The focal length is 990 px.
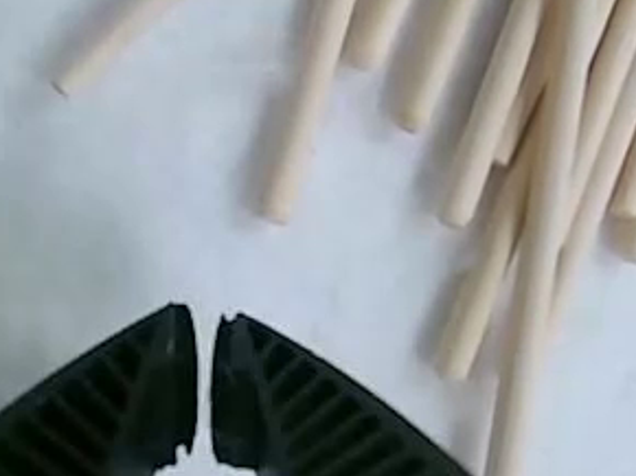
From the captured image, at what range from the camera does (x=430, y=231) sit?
17.1cm

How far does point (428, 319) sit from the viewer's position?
171 mm

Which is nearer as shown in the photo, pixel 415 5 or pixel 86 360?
pixel 86 360

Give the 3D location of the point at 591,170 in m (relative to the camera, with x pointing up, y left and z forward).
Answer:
(0.012, -0.047, 0.177)

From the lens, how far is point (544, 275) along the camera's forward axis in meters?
0.170

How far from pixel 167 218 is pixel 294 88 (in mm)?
30

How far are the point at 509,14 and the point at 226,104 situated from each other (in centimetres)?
5.3

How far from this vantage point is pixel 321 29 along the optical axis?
0.160m

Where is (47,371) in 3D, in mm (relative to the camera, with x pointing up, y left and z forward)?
(-20, 40, 146)

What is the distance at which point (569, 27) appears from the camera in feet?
0.560

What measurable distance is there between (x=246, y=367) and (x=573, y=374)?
82mm

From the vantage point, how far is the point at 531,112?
175 mm

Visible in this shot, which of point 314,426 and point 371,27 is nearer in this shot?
point 314,426

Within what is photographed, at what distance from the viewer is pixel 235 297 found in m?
0.157

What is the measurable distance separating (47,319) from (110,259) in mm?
13

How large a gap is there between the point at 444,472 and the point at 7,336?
7.1cm

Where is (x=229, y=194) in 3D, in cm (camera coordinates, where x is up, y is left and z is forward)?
(0.7, 1.4, 15.7)

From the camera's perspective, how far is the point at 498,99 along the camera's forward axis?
17.0 centimetres

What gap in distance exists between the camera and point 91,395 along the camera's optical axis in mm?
113

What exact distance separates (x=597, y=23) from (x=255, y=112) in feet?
0.206
